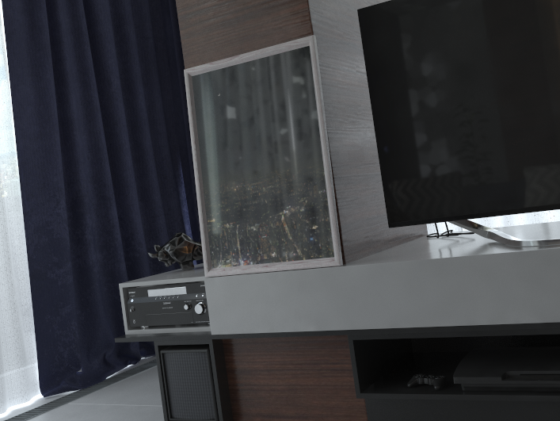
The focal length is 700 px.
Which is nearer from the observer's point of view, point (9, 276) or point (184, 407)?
point (184, 407)

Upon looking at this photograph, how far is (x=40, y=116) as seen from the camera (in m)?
3.31

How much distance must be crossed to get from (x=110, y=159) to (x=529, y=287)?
2.50m

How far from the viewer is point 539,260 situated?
1788 mm

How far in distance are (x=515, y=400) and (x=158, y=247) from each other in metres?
1.45

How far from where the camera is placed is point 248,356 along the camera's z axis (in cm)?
233

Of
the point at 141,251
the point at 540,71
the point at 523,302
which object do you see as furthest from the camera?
the point at 141,251

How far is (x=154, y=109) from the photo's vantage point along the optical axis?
4.03 metres

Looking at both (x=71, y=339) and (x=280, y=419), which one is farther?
(x=71, y=339)

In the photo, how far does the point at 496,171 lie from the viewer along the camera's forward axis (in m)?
2.02

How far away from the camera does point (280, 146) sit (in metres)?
2.18

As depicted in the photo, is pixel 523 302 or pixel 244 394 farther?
pixel 244 394

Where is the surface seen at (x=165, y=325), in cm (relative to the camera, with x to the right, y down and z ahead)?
(-41, 42, 258)

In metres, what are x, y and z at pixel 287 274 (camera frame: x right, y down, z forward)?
(0.02, 0.20, 2.17)

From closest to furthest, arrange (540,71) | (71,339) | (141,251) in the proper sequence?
1. (540,71)
2. (71,339)
3. (141,251)

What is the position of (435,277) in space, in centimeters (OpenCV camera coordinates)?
(43, 18, 193)

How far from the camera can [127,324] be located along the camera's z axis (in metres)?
2.59

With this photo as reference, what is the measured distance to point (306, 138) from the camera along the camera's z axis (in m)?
2.13

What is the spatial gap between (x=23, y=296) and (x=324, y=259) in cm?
170

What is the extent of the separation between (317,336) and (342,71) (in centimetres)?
85

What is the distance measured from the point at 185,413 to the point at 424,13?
152 cm

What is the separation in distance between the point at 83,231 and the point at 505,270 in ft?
7.41

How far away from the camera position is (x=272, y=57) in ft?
7.18
